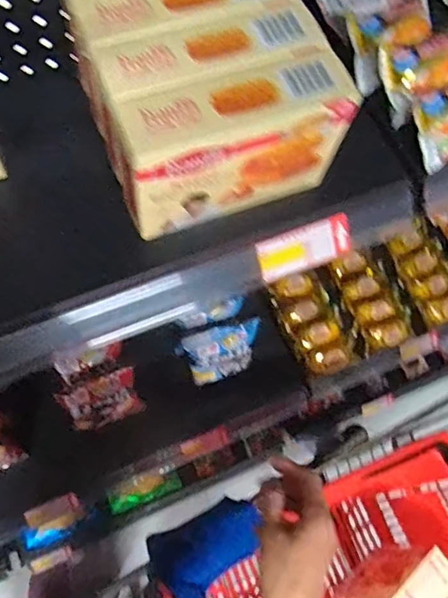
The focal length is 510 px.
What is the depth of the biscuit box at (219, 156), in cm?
41.3
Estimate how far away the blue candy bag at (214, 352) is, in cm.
90.9
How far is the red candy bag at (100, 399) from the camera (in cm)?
87.4
